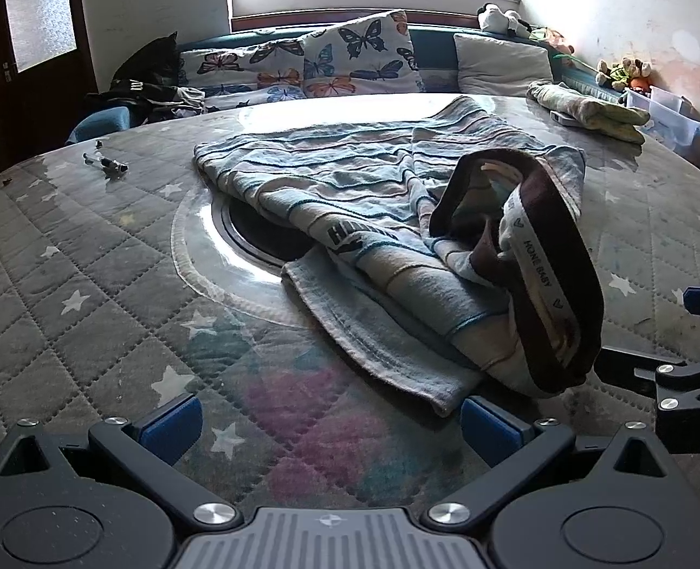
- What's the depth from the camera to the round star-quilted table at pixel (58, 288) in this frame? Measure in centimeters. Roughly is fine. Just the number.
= 24
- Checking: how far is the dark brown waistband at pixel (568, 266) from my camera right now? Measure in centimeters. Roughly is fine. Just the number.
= 14
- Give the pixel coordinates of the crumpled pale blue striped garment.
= (383, 212)
